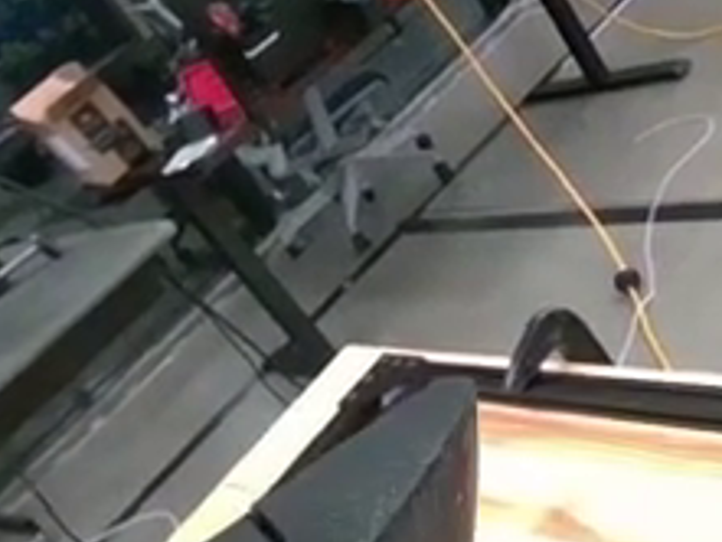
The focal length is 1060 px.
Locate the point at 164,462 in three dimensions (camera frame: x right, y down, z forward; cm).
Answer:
(-55.4, 56.1, 332.4)

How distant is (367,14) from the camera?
2.712 metres

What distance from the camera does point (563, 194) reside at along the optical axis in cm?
319.8

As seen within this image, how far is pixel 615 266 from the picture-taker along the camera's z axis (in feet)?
8.819

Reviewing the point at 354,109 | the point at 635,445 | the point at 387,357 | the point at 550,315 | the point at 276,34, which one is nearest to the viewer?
the point at 635,445

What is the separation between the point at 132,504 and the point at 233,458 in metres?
0.358

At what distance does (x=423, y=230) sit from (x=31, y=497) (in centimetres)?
152.3

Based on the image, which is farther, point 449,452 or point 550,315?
point 550,315

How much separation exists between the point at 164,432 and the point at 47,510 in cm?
41.5

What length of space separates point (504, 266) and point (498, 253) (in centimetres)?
8.6

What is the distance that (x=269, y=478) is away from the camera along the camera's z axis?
0.898 meters

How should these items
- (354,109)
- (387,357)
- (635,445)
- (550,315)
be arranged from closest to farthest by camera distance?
(635,445) < (550,315) < (387,357) < (354,109)

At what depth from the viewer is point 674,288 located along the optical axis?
2.431m

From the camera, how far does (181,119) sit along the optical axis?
277.0 centimetres

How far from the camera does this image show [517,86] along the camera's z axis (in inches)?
167.97

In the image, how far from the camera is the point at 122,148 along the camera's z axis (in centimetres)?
291.4

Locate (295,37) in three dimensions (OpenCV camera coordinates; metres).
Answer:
(-0.145, -0.559, 2.600)

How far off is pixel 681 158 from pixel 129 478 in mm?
1898

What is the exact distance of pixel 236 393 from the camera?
3.438m

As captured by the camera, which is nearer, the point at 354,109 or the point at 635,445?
the point at 635,445

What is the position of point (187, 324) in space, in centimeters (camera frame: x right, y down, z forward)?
(-59.8, 19.1, 403.8)

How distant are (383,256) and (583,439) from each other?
2966 millimetres
